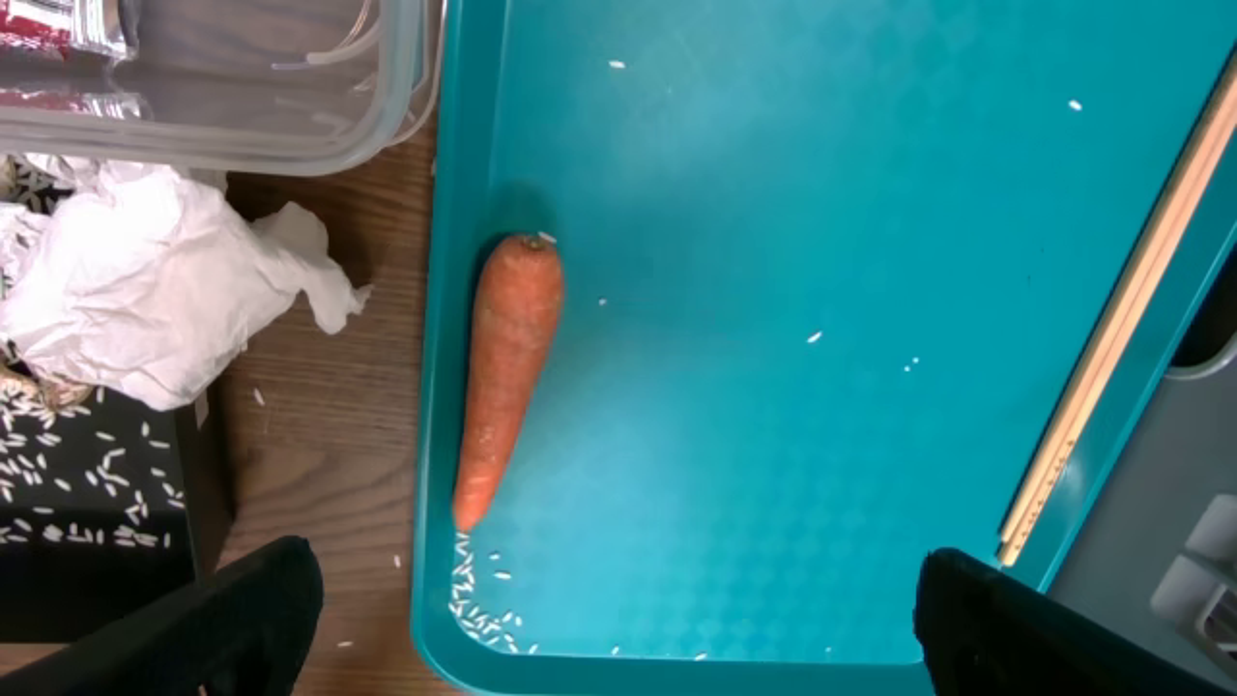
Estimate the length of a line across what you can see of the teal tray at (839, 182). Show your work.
Physical size ~ 27.4 cm
Edges: (426, 347), (1083, 347)
Size in the image = 1083 - 426 = 657 px
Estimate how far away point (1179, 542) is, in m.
0.26
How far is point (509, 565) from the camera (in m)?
0.28
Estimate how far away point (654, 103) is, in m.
0.21
